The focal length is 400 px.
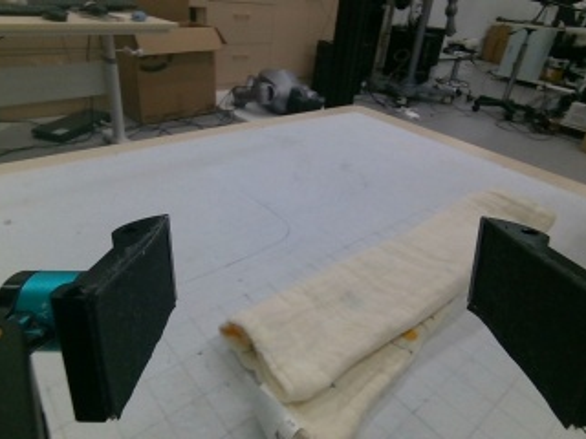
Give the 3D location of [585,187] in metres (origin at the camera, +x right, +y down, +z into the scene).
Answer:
(0.379, -0.042, 0.521)

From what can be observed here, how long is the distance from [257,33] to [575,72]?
9.101 feet

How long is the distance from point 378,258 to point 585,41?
427.3 cm

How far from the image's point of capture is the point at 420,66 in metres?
3.662

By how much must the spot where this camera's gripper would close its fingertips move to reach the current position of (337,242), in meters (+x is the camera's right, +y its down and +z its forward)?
(0.030, 0.011, 0.213)

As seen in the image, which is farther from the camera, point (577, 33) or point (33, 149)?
point (577, 33)

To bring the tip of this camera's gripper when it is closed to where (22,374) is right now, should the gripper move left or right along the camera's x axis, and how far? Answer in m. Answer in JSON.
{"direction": "left", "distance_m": 0.043}

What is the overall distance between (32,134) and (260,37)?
1686 millimetres

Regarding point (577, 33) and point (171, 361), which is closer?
point (171, 361)

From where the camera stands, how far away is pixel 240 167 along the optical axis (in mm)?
433

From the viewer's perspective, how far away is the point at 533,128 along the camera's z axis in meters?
3.167

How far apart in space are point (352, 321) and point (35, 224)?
255 mm

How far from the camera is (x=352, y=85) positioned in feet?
5.142

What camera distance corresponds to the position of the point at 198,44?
2.328 metres

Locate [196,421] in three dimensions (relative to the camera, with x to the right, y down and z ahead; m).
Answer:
(-0.046, 0.096, 0.187)

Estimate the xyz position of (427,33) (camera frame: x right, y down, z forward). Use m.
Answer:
(1.218, -1.686, 3.612)

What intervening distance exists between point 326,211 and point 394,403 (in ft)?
0.641

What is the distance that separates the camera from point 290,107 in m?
2.598

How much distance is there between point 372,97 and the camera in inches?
136.79

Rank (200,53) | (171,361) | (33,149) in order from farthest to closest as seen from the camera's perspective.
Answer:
(200,53) → (33,149) → (171,361)

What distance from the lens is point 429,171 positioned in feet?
1.574

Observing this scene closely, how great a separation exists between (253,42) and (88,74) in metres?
1.457

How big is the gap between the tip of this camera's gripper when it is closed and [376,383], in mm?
130

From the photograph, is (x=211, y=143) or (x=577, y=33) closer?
(x=211, y=143)

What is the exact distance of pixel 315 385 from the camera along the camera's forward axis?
0.189 metres

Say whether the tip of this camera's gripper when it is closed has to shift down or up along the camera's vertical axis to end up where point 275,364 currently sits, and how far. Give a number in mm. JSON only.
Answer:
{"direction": "down", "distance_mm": 63}

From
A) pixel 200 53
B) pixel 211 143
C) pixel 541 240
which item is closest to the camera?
pixel 541 240
